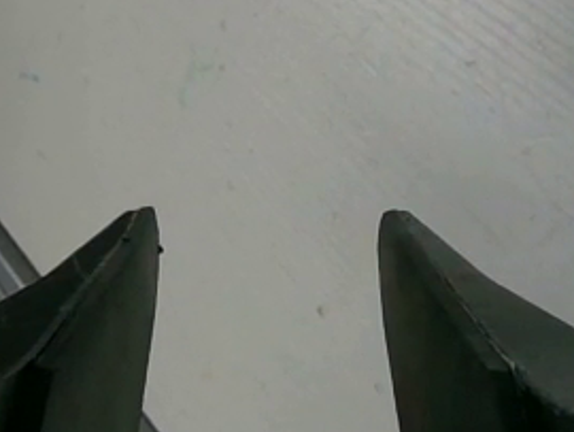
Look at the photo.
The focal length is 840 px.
<question>Need the farther of the spot at [496, 13] and the spot at [328, 192] from the camera.</question>
<answer>The spot at [328, 192].</answer>
<question>How far apart are the spot at [309, 156] and the spot at [404, 9] in real space, point to point?</question>
<answer>6.2 centimetres.</answer>
<question>Please tell me the depth of the spot at [404, 9] as seen from the camera.</question>
<answer>25.0 centimetres.</answer>
<question>The spot at [309, 156] or the spot at [215, 392]: which one is nearer the camera?</question>
<answer>The spot at [309, 156].</answer>
<question>Tell me the distance from the viewpoint to the spot at [515, 422].</question>
<answer>7.0 centimetres.</answer>
